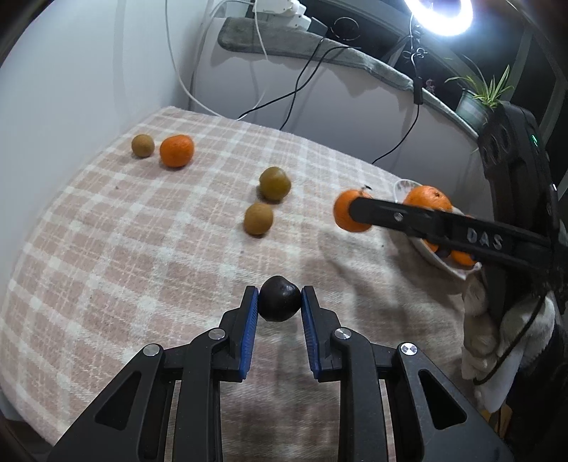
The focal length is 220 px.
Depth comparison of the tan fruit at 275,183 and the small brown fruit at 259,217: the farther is the tan fruit.
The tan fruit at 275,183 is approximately 32 mm in width.
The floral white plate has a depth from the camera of 273 mm.
